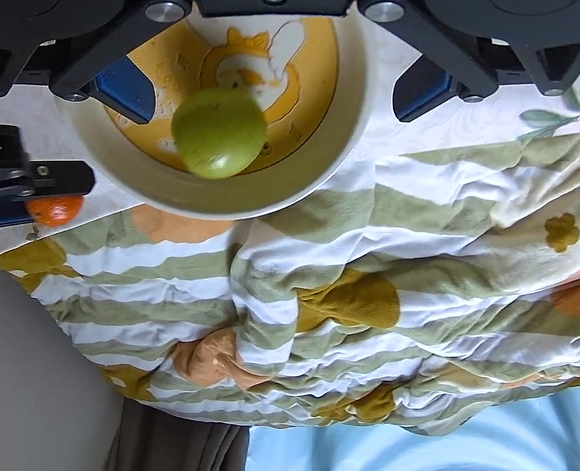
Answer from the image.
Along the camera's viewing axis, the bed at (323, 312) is 59.4cm out.
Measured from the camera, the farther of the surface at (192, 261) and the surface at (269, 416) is the surface at (269, 416).
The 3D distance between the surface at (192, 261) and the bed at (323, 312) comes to 22.5cm.
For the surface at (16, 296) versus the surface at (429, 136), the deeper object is the surface at (16, 296).
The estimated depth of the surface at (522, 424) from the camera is 99.8cm.
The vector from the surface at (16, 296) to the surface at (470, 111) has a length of 103.4cm.
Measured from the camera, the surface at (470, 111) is 22.1cm away.
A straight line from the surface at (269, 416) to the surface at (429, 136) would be 95.7cm long.
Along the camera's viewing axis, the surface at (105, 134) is 22.4cm out.
